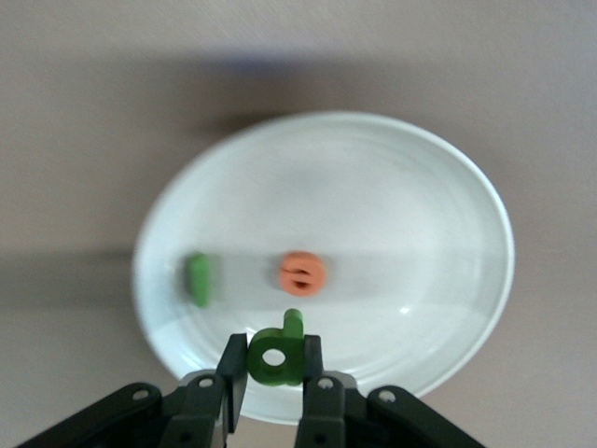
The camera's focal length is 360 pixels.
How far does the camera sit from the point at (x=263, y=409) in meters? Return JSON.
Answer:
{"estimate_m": 0.234}
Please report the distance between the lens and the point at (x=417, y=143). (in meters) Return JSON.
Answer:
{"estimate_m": 0.164}
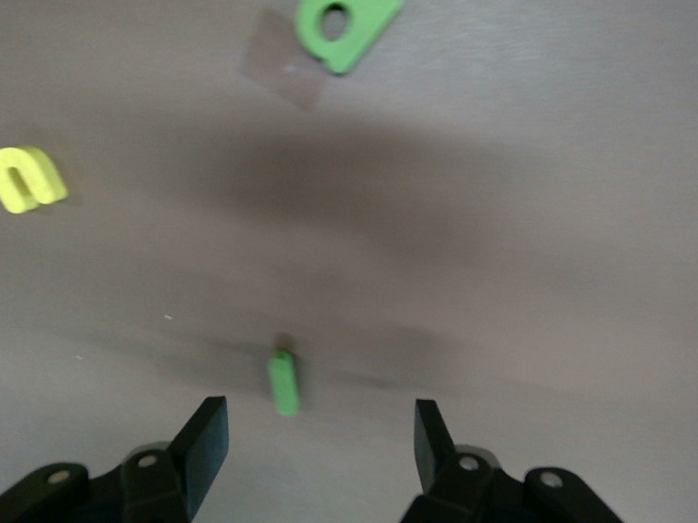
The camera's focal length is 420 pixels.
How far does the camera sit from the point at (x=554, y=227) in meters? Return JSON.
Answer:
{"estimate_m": 0.163}
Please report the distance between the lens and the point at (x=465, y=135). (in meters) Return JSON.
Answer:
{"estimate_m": 0.154}
